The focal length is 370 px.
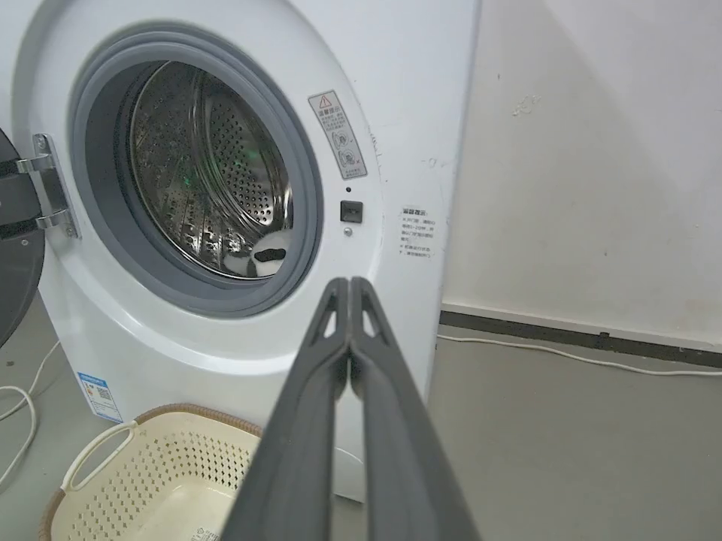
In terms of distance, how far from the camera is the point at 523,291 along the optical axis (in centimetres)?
90.6

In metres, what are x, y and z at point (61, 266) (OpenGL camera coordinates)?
(-0.461, 0.007, -0.545)

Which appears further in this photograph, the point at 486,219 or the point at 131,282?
the point at 486,219

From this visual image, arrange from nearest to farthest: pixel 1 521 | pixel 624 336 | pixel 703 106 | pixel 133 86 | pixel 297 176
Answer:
pixel 297 176
pixel 133 86
pixel 1 521
pixel 703 106
pixel 624 336

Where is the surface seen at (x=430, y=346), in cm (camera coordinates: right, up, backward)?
(7.9, -8.5, -41.6)

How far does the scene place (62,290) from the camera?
56.3 cm

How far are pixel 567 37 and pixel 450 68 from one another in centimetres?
55.8

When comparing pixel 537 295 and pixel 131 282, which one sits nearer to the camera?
pixel 131 282

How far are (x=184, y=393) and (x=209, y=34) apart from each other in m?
0.49

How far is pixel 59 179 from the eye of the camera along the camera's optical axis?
497 mm

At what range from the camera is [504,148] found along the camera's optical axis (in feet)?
2.64

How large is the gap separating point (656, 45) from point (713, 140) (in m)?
0.21

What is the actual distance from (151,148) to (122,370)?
1.209 feet

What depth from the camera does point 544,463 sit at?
663 millimetres

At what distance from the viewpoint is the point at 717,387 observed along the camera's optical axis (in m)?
0.83

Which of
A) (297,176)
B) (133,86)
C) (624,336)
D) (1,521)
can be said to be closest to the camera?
(297,176)

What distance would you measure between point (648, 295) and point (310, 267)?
802mm

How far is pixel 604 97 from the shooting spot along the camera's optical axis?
0.73m

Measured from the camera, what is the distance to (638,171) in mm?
759

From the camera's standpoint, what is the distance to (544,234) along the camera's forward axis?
846 millimetres

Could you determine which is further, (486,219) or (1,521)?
(486,219)

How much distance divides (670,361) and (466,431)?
0.55 m

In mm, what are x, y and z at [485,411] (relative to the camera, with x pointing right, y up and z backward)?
(262, -295, -764)
